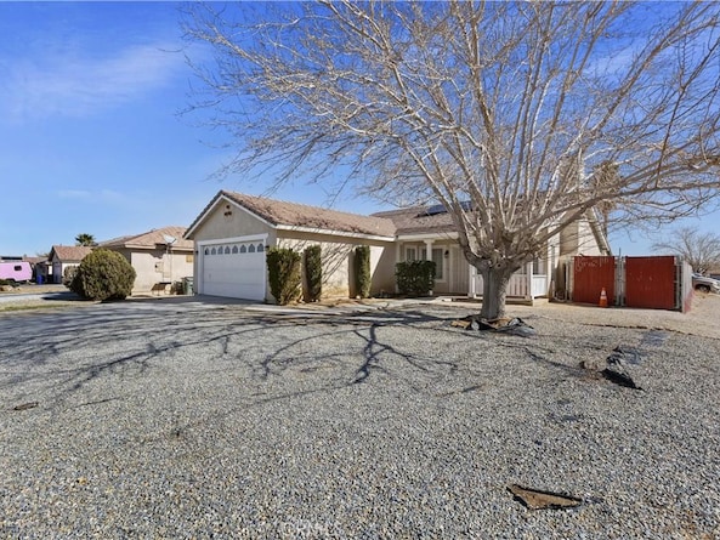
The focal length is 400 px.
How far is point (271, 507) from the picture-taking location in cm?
262

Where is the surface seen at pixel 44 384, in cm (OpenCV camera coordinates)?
(-413, 149, 529)

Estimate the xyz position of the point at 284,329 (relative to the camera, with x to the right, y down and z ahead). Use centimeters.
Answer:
(-172, 136, 922)

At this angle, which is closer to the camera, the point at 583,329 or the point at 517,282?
the point at 583,329

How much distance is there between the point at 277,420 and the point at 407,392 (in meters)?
1.66

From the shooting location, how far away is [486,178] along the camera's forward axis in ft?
32.1

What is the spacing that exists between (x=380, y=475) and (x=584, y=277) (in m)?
16.3

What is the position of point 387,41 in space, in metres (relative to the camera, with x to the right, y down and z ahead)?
(0.52, -4.30, 7.63)

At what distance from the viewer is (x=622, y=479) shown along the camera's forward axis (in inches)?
117

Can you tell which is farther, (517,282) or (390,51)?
(517,282)

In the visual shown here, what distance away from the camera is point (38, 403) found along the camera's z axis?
4.60 metres

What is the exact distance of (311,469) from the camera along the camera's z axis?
10.2 ft

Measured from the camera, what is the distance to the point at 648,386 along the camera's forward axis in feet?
17.0

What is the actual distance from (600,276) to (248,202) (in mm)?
14283

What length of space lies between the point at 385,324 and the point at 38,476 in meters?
7.64

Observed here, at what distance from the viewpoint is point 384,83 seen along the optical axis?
8.22 m

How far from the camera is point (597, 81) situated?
833 cm

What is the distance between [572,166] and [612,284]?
29.7ft

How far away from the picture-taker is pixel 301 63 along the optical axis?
7510 millimetres

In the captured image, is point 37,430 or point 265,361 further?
point 265,361

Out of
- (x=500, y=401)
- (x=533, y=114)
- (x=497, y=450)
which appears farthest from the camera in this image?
(x=533, y=114)

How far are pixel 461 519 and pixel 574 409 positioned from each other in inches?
99.7

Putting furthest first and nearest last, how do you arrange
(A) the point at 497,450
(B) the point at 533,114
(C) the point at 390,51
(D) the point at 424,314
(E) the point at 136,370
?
(D) the point at 424,314, (B) the point at 533,114, (C) the point at 390,51, (E) the point at 136,370, (A) the point at 497,450
